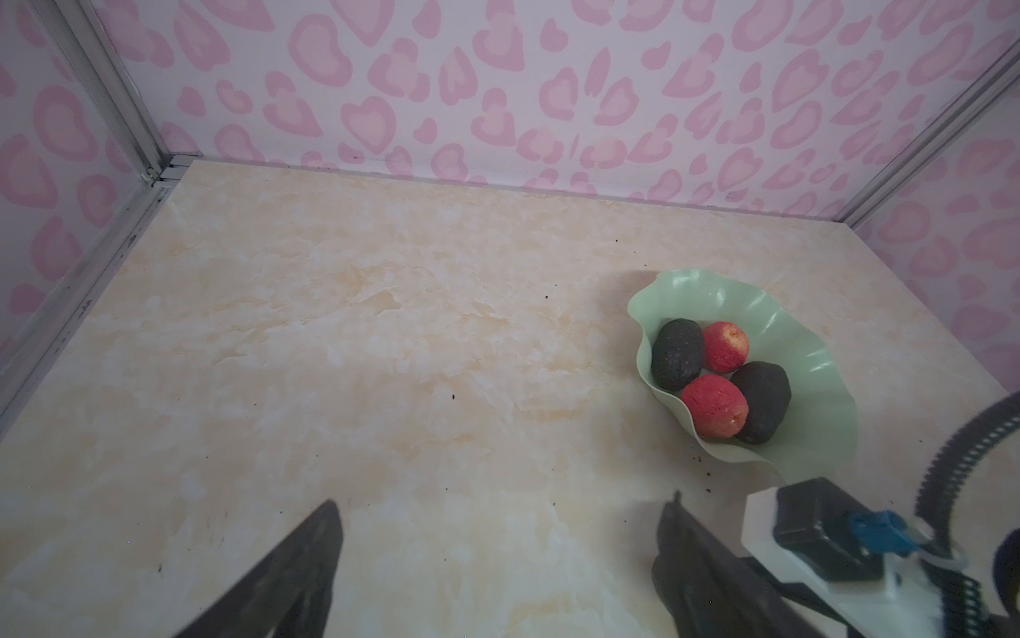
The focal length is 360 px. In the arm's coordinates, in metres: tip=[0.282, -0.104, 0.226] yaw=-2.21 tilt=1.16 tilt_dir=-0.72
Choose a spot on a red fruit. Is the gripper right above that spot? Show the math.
Red fruit: pixel (713, 400)
Spot straight below the gripper: (440, 594)
Gap right in the picture ≈ 0.236 m
Gap up in the picture ≈ 0.134 m
Picture right, in the arm's axes = (cos(yaw), sin(yaw)) = (cos(-2.21), sin(-2.21)) = (-0.597, -0.803)
Picture up, in the arm's axes = (-sin(yaw), cos(yaw)) = (0.803, -0.597)
Move = gap right × picture right + gap up × picture up = 0.236 × (-0.597, -0.803) + 0.134 × (0.803, -0.597) = (-0.033, -0.270) m
Goal = tip + move = (0.282, -0.104) + (-0.033, -0.270) = (0.249, -0.374) m
Distance to move = √((-0.033)² + (-0.270)²) = 0.272 m
Lined up (within 0.02 m)? 0.272 ≥ 0.02, so no
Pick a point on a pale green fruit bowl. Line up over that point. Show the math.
Pale green fruit bowl: pixel (813, 444)
Spot straight below the gripper: (440, 594)
Gap right in the picture ≈ 0.337 m
Gap up in the picture ≈ 0.105 m
Picture right, in the arm's axes = (cos(yaw), sin(yaw)) = (cos(-2.21), sin(-2.21)) = (-0.597, -0.803)
Picture up, in the arm's axes = (-sin(yaw), cos(yaw)) = (0.803, -0.597)
Move = gap right × picture right + gap up × picture up = 0.337 × (-0.597, -0.803) + 0.105 × (0.803, -0.597) = (-0.117, -0.333) m
Goal = tip + move = (0.282, -0.104) + (-0.117, -0.333) = (0.165, -0.437) m
Distance to move = √((-0.117)² + (-0.333)²) = 0.353 m
Lined up before moving (within 0.02 m)? 0.353 ≥ 0.02, so no
